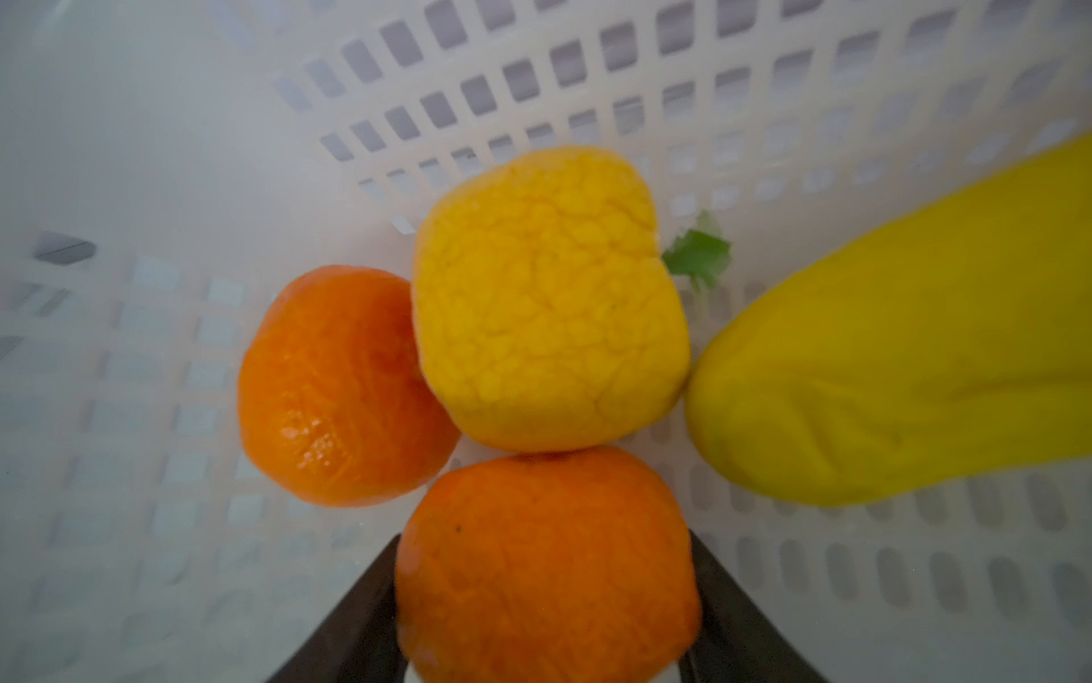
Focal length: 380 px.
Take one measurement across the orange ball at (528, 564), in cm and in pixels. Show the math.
Actual size ≈ 5.7 cm
Edge pixels: (396, 564), (693, 564)
Size in pixels = 693 − 396 = 297 px
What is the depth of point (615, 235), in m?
0.065
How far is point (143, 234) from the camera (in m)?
0.088
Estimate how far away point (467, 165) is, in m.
0.102
